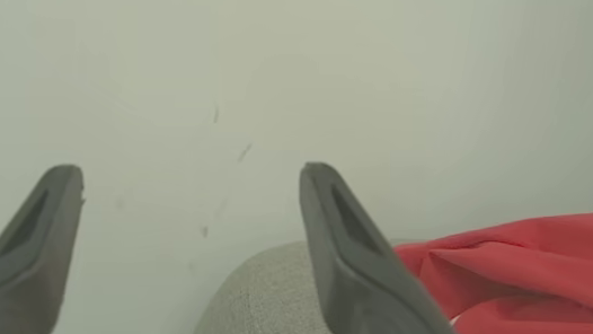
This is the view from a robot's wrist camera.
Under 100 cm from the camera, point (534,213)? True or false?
True.
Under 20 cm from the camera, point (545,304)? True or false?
False.
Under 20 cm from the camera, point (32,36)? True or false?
False.
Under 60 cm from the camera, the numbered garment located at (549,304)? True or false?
True.
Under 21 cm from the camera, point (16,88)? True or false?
False.
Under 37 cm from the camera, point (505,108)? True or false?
False.
